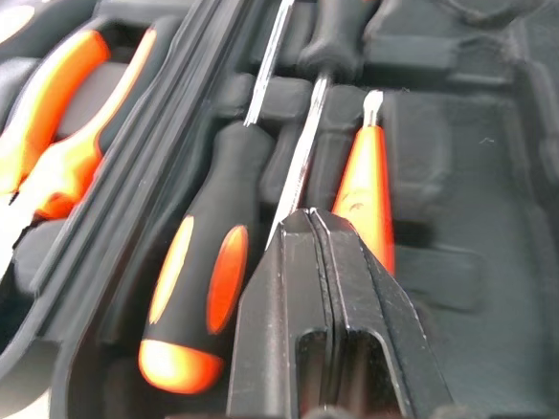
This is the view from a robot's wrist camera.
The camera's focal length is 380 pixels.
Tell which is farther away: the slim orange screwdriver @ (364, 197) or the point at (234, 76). the point at (234, 76)
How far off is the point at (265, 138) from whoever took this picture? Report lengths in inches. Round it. 5 inches
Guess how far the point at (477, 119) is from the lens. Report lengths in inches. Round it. 6 inches
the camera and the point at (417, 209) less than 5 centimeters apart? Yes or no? no
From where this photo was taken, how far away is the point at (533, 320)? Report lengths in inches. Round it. 4 inches
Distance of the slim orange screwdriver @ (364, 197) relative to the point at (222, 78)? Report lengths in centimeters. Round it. 7 centimeters
